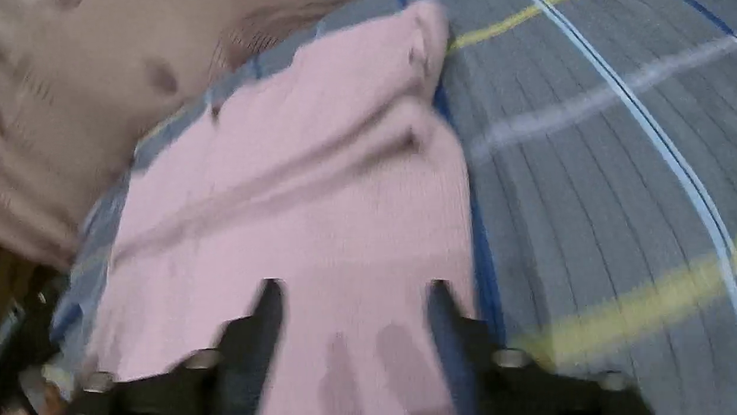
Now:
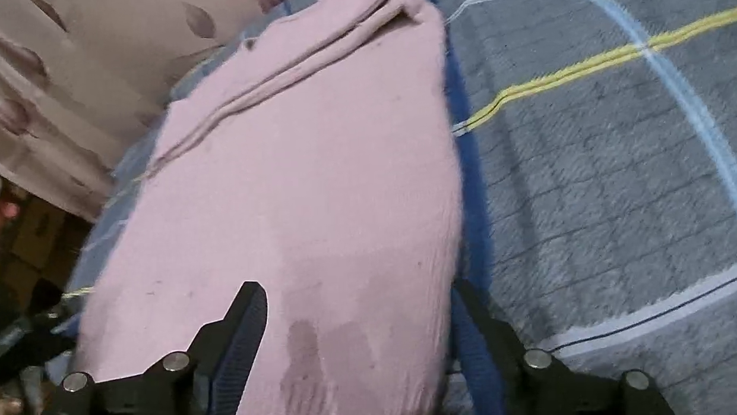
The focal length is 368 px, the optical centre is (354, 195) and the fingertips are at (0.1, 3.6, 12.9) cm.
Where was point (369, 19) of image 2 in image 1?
[364, 139]
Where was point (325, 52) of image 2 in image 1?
[304, 177]
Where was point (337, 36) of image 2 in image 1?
[320, 153]
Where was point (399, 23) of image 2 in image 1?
[406, 157]
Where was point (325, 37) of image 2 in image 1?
[305, 149]
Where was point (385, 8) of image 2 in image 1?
[386, 125]
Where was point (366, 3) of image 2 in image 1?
[359, 107]
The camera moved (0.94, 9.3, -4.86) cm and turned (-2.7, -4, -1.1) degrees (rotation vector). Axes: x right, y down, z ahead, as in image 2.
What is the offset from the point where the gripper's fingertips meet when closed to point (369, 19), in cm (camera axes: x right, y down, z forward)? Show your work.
Same point in image 1: (364, 139)
Lens distortion: too large to triangulate
Depth by eye ≈ 26.4 cm
Right of the camera ≈ 1.2 cm
Down from the camera ≈ -13.7 cm
From the fingertips = (right, down, depth) − fingertips = (1.2, -13.7, 26.4) − (0.1, 3.6, 12.9) = (1.1, -17.3, 13.5) cm
Is that point where the fingertips would close? no
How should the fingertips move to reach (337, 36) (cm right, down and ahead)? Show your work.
Same point in image 1: (320, 153)
Lens distortion: too large to triangulate
Depth by eye ≈ 28.8 cm
Right of the camera ≈ -1.4 cm
Down from the camera ≈ -13.3 cm
From the fingertips = (right, down, depth) − fingertips = (-1.4, -13.3, 28.8) − (0.1, 3.6, 12.9) = (-1.5, -16.9, 15.9) cm
Is that point where the fingertips would close? no
